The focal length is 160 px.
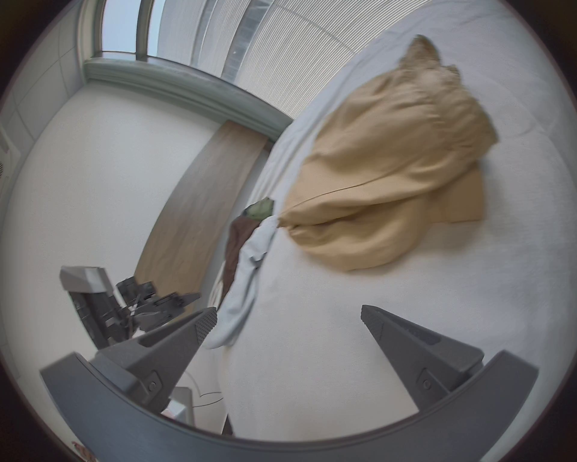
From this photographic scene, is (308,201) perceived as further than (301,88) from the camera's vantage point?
No

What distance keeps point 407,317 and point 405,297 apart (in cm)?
1.5

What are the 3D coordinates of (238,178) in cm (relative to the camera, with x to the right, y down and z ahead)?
(-34.7, -36.6, 102.4)

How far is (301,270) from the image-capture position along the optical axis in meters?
0.217

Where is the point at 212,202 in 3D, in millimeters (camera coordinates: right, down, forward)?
(-476, -181, 920)

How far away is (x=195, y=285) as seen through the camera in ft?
2.546

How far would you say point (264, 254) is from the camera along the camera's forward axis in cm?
36.4

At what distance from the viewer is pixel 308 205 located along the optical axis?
0.164 m

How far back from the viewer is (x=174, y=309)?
0.843 feet

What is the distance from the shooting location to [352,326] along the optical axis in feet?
0.384

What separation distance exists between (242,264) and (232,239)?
0.657ft

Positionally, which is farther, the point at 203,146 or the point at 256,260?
the point at 203,146

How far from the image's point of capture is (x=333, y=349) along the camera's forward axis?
120 mm

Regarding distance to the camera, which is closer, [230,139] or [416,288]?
[416,288]

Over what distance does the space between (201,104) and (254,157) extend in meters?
0.660

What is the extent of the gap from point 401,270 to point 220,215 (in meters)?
0.973

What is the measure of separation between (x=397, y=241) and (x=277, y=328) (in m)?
0.198

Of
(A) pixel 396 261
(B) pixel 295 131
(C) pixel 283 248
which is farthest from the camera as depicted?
(B) pixel 295 131

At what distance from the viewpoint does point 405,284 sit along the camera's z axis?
94 millimetres

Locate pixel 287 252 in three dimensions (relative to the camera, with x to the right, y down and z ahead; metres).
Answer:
(-0.001, 0.038, 0.276)

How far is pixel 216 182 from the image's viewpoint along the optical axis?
954 mm

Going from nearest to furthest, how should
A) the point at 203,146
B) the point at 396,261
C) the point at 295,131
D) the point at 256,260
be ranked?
1. the point at 396,261
2. the point at 256,260
3. the point at 295,131
4. the point at 203,146

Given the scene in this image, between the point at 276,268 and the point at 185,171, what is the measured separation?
1.000 metres
